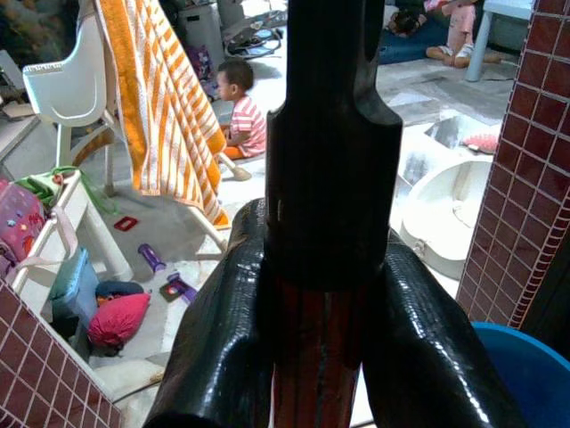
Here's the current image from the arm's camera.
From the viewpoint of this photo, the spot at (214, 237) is 1144 mm away.
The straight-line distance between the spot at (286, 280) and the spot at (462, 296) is 914 mm.
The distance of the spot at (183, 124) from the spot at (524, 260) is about 938 mm.
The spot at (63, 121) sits 975 mm from the camera.
